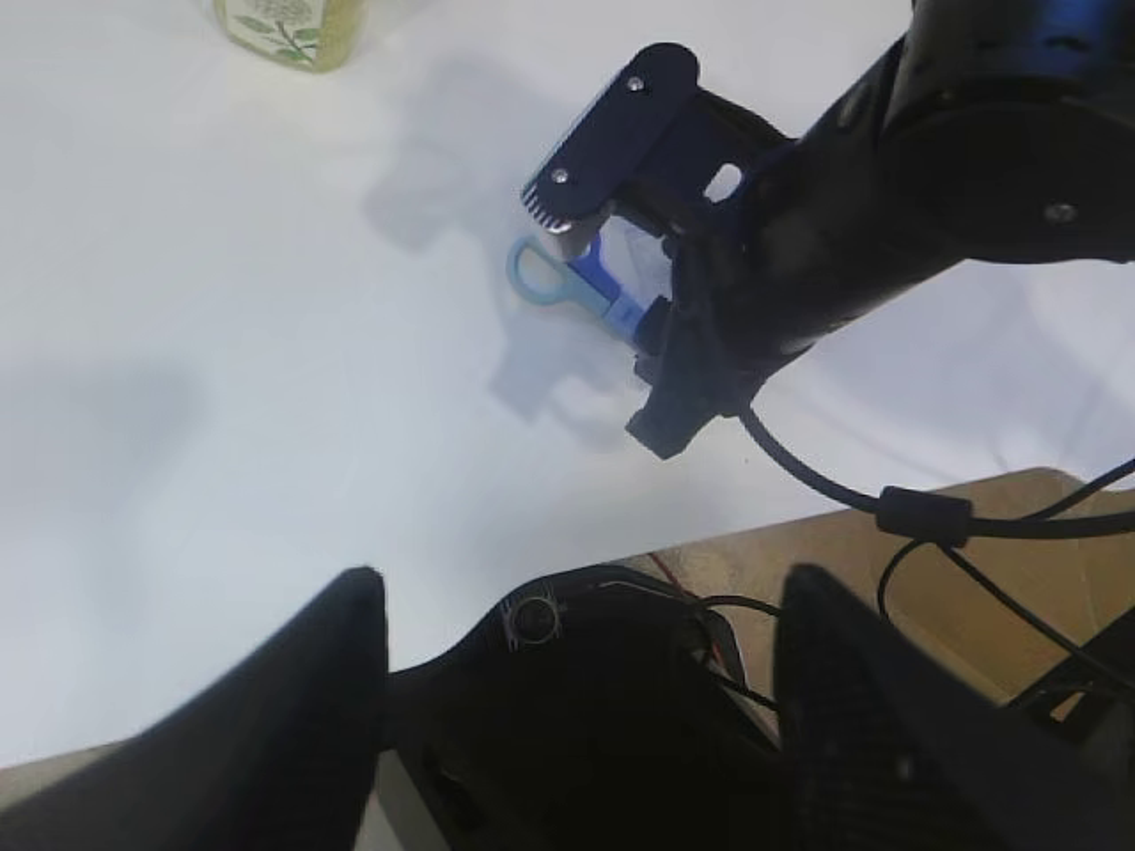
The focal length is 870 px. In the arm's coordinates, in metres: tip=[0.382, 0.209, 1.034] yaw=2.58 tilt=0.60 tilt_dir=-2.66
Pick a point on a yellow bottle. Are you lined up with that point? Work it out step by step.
Yellow bottle: at (302, 34)
Going straight down, the gripper lands at: (367, 550)
Gap right in the picture ≈ -0.038 m
Gap up in the picture ≈ 0.213 m
Picture right, in the arm's axes = (cos(yaw), sin(yaw)) = (cos(2.58), sin(2.58)) = (-0.846, 0.533)
Picture up, in the arm's axes = (-sin(yaw), cos(yaw)) = (-0.533, -0.846)
Move = gap right × picture right + gap up × picture up = -0.038 × (-0.846, 0.533) + 0.213 × (-0.533, -0.846) = (-0.081, -0.200) m
New position = tip + move = (0.382, 0.209) + (-0.081, -0.200) = (0.301, 0.009) m
Distance to move = √((-0.081)² + (-0.200)²) = 0.216 m
Lined up (within 0.02 m)? 0.216 ≥ 0.02, so no
